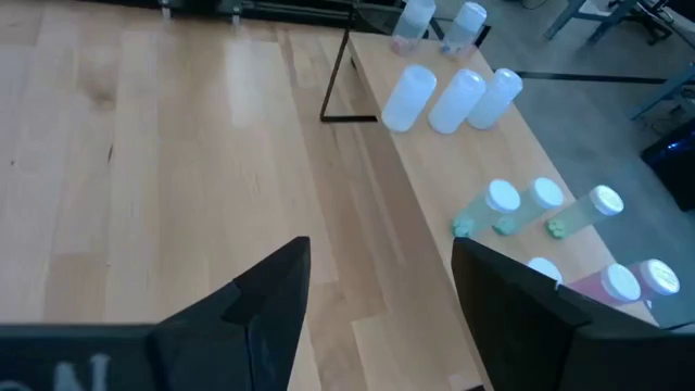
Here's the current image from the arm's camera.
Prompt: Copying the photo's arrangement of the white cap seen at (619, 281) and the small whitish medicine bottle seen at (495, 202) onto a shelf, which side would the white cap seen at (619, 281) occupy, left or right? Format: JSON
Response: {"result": "right"}

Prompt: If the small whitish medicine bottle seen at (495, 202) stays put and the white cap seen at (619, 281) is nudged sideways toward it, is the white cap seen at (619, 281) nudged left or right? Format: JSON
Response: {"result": "left"}

